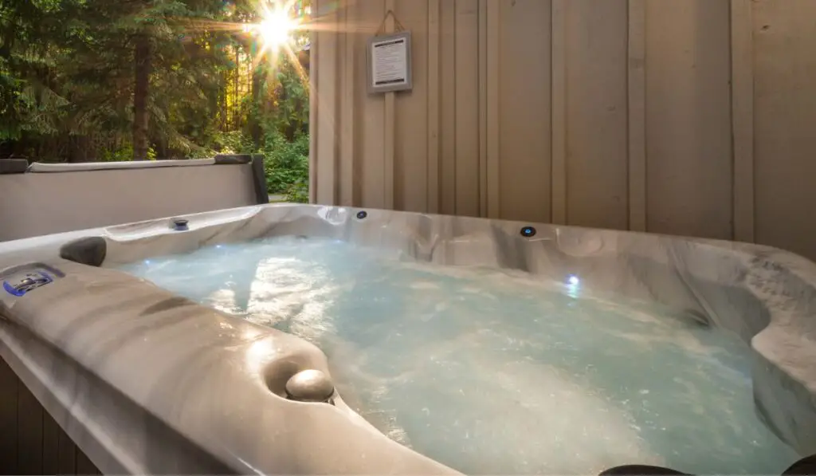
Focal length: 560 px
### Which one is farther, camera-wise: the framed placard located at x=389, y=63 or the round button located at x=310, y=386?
the framed placard

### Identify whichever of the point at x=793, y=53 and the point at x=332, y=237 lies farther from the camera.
the point at x=332, y=237

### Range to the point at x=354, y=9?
approximately 10.2 feet

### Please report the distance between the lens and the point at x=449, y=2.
approximately 8.9 feet

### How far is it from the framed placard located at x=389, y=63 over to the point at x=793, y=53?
approximately 5.7 feet

